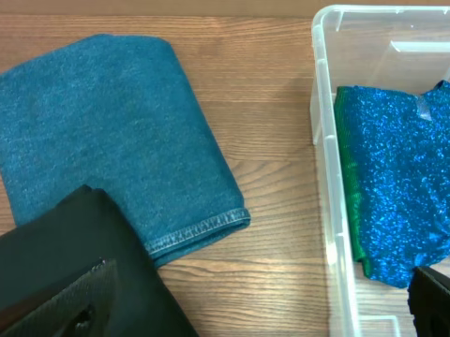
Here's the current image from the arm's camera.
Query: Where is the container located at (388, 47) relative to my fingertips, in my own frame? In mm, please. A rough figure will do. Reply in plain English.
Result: Should be 143 millimetres to the right, 46 millimetres up and 298 millimetres forward.
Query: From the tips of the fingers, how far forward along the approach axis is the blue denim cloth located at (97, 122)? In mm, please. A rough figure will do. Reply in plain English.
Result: Close to 261 millimetres.
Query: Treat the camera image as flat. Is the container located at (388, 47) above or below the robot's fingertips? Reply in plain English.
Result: In the camera image, the container located at (388, 47) is above the robot's fingertips.
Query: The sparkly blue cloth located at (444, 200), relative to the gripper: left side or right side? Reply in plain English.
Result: From what I can see, right.
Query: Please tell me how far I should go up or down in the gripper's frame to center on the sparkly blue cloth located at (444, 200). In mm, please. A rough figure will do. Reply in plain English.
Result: For the arm to point straight at the sparkly blue cloth located at (444, 200), its up/down shift in the gripper's own frame is 103 millimetres down.
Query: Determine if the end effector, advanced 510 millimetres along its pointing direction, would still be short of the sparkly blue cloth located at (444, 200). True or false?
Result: false
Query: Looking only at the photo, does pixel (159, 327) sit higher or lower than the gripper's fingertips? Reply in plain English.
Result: In the photo, pixel (159, 327) appears lower than the gripper's fingertips.
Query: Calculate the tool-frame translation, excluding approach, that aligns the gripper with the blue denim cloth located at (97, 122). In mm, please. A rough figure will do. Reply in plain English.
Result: The sideways and vertical offset from the gripper's axis to the blue denim cloth located at (97, 122) is 187 millimetres to the left and 31 millimetres down.
